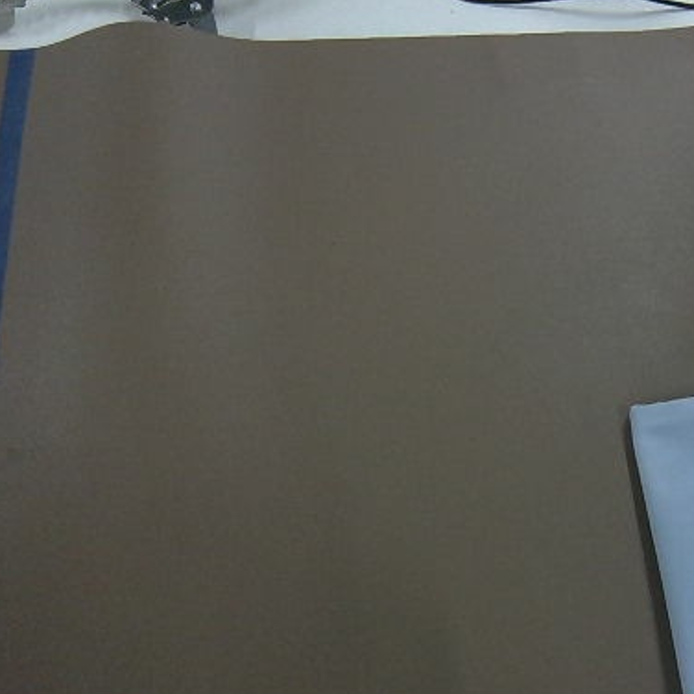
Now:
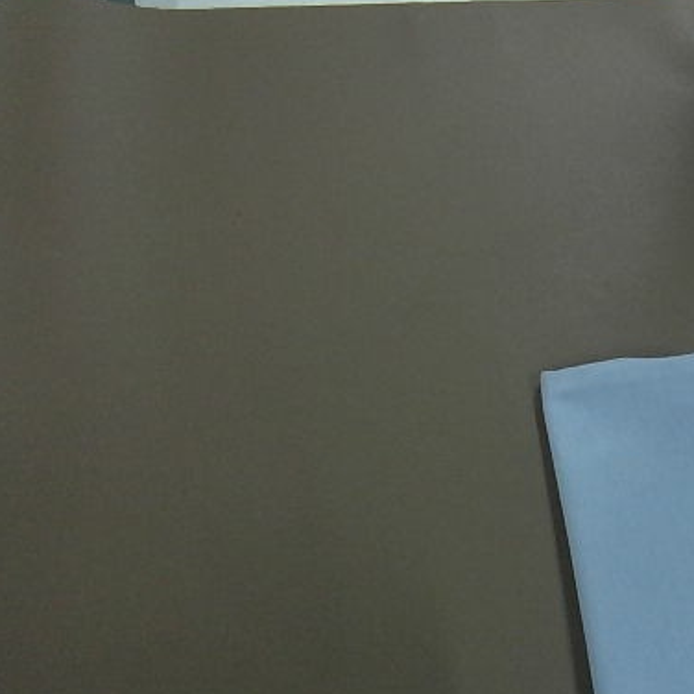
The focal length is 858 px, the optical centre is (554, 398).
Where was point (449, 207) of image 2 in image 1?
[537, 239]
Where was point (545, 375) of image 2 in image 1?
[635, 409]
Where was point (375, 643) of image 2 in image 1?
[474, 674]
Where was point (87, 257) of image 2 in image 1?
[189, 285]
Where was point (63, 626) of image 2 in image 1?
[173, 651]
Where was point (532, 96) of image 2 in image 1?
[615, 128]
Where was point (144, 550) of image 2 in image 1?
[249, 577]
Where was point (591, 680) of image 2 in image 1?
out of view
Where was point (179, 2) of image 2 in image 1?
[258, 30]
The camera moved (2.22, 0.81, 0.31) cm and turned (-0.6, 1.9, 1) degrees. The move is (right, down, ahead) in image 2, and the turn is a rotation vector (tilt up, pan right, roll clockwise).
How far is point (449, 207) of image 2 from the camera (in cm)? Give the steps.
Match in image 1: (537, 239)
Lens distortion: small
With the camera's turn undone = (537, 239) rotated by (0.6, -1.9, -1) degrees = (506, 230)
Shift in x = 506 - 449 = 57 px
Pixels from centre = 506 - 554 = -48 px
Depth = (focal length × move right - pixels from centre × move ahead) / shift = (858 × 2.22 - (-48) × 0.31) / 57 = (1904.76 - (-14.88)) / 57 = 1919.64 / 57 = 33.7 cm
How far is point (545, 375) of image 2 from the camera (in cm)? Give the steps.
Match in image 1: (635, 409)
Lens distortion: small
With the camera's turn undone = (635, 409) rotated by (0.6, -1.9, -1) degrees = (606, 399)
Shift in x = 606 - 545 = 61 px
Pixels from centre = 606 - 554 = 52 px
Depth = (focal length × move right - pixels from centre × move ahead) / shift = (858 × 2.22 - 52 × 0.31) / 61 = (1904.76 - 16.12) / 61 = 1888.64 / 61 = 31.0 cm
